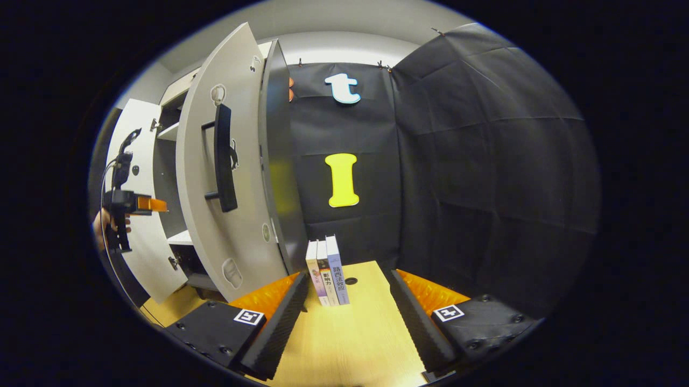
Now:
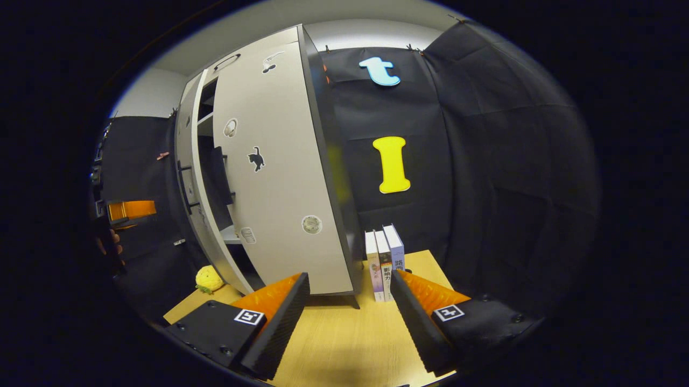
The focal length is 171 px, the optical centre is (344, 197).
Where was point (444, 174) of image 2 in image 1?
[393, 190]
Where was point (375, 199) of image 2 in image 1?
[325, 212]
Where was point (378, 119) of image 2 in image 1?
[334, 136]
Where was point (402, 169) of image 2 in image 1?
[351, 184]
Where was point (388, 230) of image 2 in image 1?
[330, 240]
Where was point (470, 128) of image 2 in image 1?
[421, 146]
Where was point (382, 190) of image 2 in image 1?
[331, 204]
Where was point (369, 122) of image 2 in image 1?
[324, 138]
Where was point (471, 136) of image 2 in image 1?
[421, 154]
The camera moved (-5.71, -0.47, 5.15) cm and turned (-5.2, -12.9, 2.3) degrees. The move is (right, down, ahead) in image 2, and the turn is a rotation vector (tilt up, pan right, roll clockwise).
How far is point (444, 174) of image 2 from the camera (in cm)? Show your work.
Same point in image 1: (393, 190)
Lens distortion: too large to triangulate
Depth ≈ 83.2 cm
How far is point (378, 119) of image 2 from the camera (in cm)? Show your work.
Same point in image 1: (334, 136)
Lens distortion: too large to triangulate
Depth ≈ 76.3 cm
